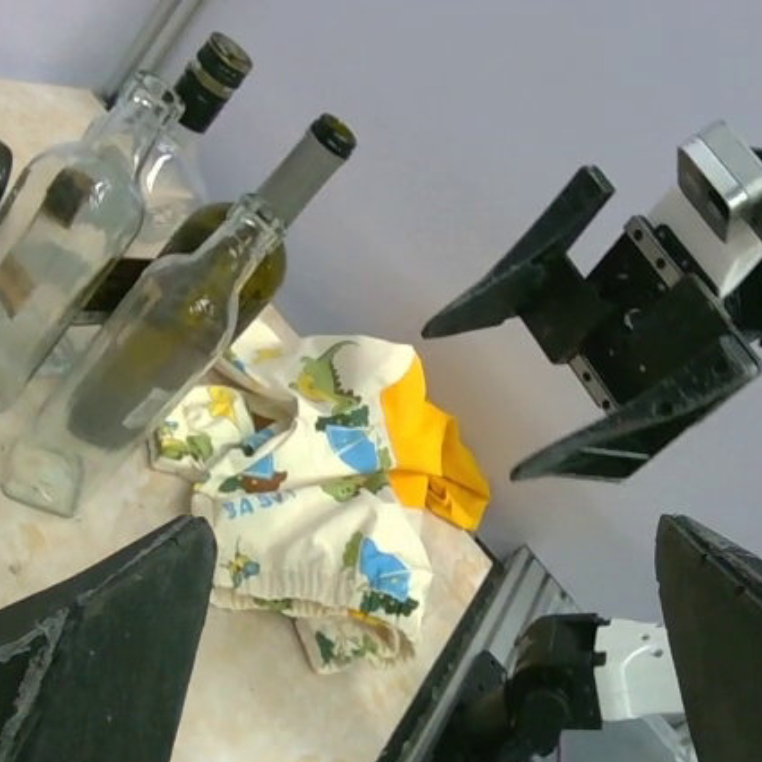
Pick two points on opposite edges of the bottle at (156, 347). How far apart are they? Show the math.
Actual size ≈ 31.2 cm
Endpoints: (33, 504), (335, 119)
Size in pixels = √((335 − 33)² + (504 − 119)²) = 489 px
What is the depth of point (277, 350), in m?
0.777
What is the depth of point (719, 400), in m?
0.375
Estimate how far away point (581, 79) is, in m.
0.763
